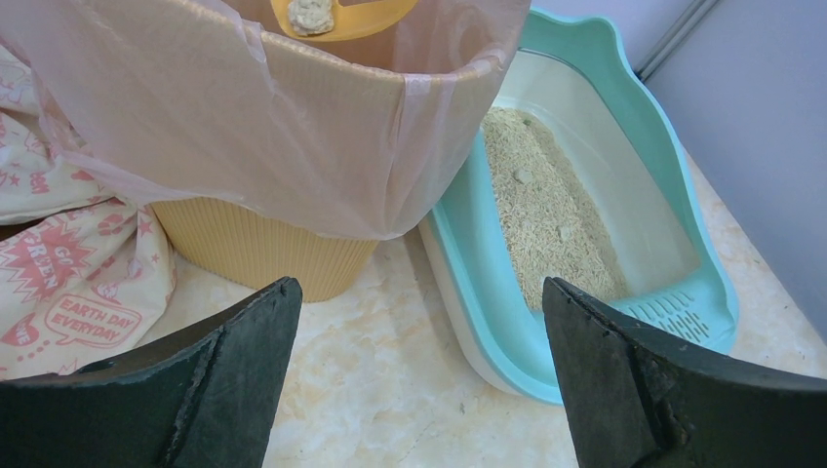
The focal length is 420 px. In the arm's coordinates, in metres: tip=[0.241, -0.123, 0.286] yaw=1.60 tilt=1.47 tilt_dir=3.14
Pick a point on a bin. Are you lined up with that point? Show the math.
Bin: at (258, 255)
Going straight down, the gripper lands at: (332, 426)
Error right in the picture ~ -0.082 m
Error up in the picture ~ 0.109 m
Picture right, in the arm's axes = (cos(yaw), sin(yaw)) = (cos(1.60), sin(1.60)) = (-0.029, 1.000)
Picture up, in the arm's axes = (-sin(yaw), cos(yaw)) = (-1.000, -0.029)
Move = error right * picture right + error up * picture up = -0.082 * (-0.029, 1.000) + 0.109 * (-1.000, -0.029) = (-0.107, -0.085) m
Target = tip + move = (0.241, -0.123) + (-0.107, -0.085) = (0.134, -0.208) m
Distance to move = sqrt((-0.107)**2 + (-0.085)**2) = 0.137 m
Lined up (within 0.02 m)? 0.137 >= 0.02, so no
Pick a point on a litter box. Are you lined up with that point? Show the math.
Litter box: at (468, 292)
Going straight down, the gripper lands at: (332, 426)
Error right in the picture ~ 0.094 m
Error up in the picture ~ 0.095 m
Picture right, in the arm's axes = (cos(yaw), sin(yaw)) = (cos(1.60), sin(1.60)) = (-0.029, 1.000)
Picture up, in the arm's axes = (-sin(yaw), cos(yaw)) = (-1.000, -0.029)
Move = error right * picture right + error up * picture up = 0.094 * (-0.029, 1.000) + 0.095 * (-1.000, -0.029) = (-0.098, 0.091) m
Target = tip + move = (0.241, -0.123) + (-0.098, 0.091) = (0.143, -0.032) m
Distance to move = sqrt((-0.098)**2 + 0.091**2) = 0.134 m
Lined up (within 0.02 m)? 0.134 >= 0.02, so no
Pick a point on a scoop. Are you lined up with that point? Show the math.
Scoop: at (341, 19)
Going straight down, the gripper lands at: (332, 426)
Error right in the picture ~ -0.046 m, ignoring height (the point only appears right of the landing spot because of the viewpoint)
Error up in the picture ~ 0.179 m
Picture right, in the arm's axes = (cos(yaw), sin(yaw)) = (cos(1.60), sin(1.60)) = (-0.029, 1.000)
Picture up, in the arm's axes = (-sin(yaw), cos(yaw)) = (-1.000, -0.029)
Move = error right * picture right + error up * picture up = -0.046 * (-0.029, 1.000) + 0.179 * (-1.000, -0.029) = (-0.178, -0.051) m
Target = tip + move = (0.241, -0.123) + (-0.178, -0.051) = (0.063, -0.174) m
Distance to move = sqrt((-0.178)**2 + (-0.051)**2) = 0.185 m
Lined up (within 0.02 m)? 0.185 >= 0.02, so no
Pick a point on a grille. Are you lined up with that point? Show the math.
Grille: at (675, 315)
Going straight down, the gripper lands at: (332, 426)
Error right in the picture ~ 0.312 m
Error up in the picture ~ 0.098 m
Picture right, in the arm's axes = (cos(yaw), sin(yaw)) = (cos(1.60), sin(1.60)) = (-0.029, 1.000)
Picture up, in the arm's axes = (-sin(yaw), cos(yaw)) = (-1.000, -0.029)
Move = error right * picture right + error up * picture up = 0.312 * (-0.029, 1.000) + 0.098 * (-1.000, -0.029) = (-0.107, 0.309) m
Target = tip + move = (0.241, -0.123) + (-0.107, 0.309) = (0.134, 0.186) m
Distance to move = sqrt((-0.107)**2 + 0.309**2) = 0.327 m
Lined up (within 0.02 m)? 0.327 >= 0.02, so no
